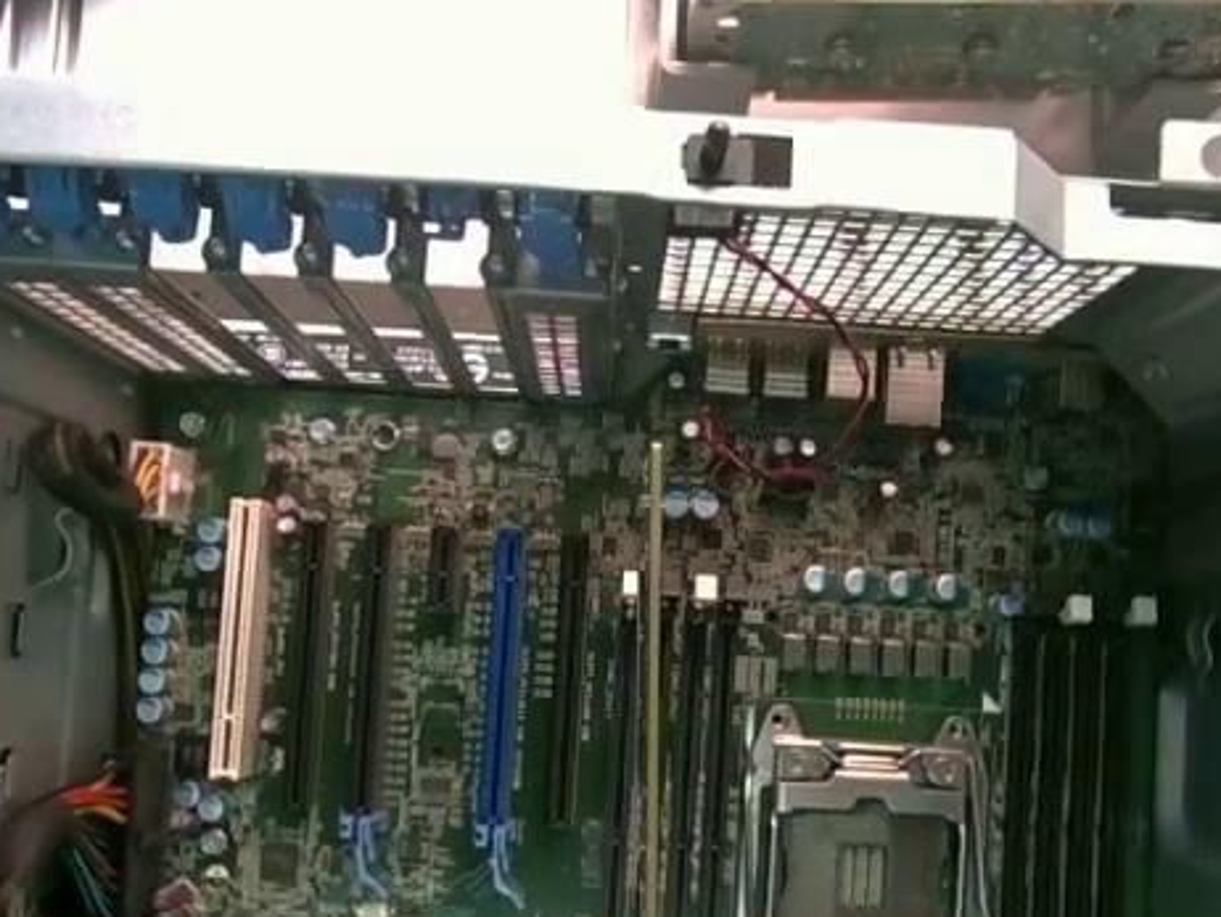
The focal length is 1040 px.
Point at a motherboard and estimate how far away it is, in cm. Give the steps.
Position in the image: (516, 688)
Edge pixels: (174, 759), (1151, 732)
Apparent size = sqrt((1151 - 174)**2 + (759 - 732)**2) = 977 px
Actual size ~ 30.9 cm
Depth = focal length * actual size / apparent size = 1040 * 30.9 / 977 = 32.9 cm
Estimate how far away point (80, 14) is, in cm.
35.8
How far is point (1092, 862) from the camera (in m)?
0.324
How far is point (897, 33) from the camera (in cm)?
29.4
